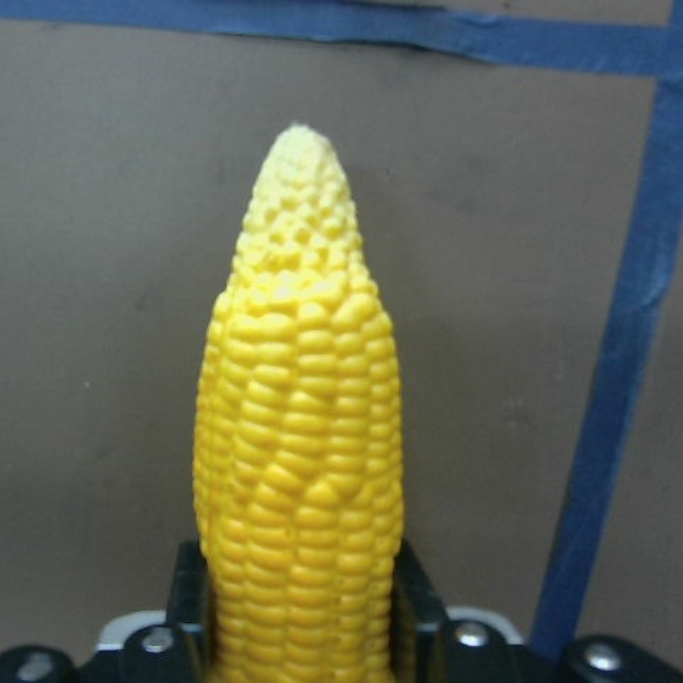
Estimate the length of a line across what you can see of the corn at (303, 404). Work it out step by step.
Real size: about 4.1 cm
Edge pixels: (197, 404), (400, 404)
Size in the image = 400 - 197 = 203 px
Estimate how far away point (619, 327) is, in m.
0.148
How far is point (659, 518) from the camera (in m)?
0.153
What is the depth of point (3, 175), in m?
0.174
